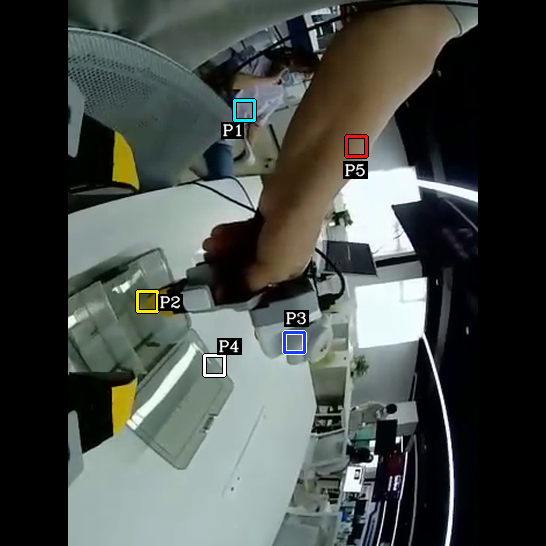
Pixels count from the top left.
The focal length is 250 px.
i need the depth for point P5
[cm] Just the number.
16.3

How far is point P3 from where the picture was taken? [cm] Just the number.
21.8

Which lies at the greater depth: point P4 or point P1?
point P1

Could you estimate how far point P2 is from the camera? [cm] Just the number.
24.0

